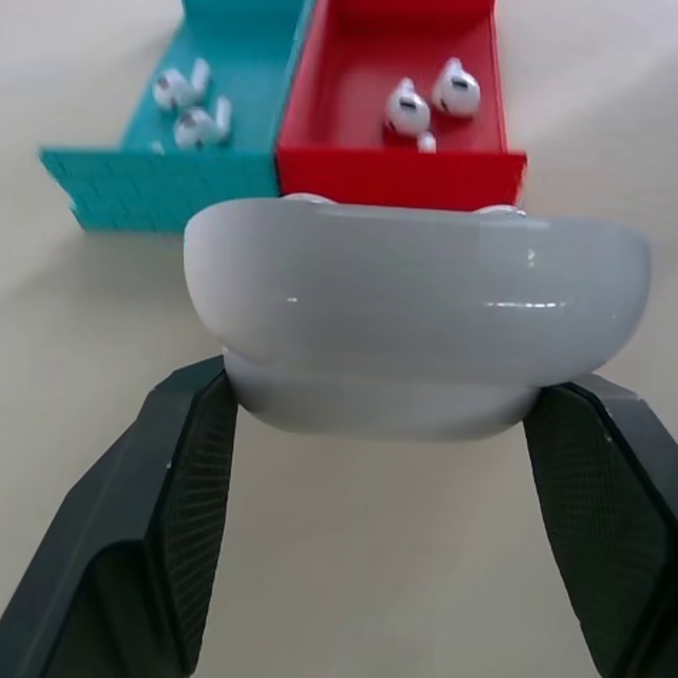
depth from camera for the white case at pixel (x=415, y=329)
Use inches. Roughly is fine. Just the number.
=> 3
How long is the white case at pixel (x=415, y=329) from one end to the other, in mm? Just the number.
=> 58
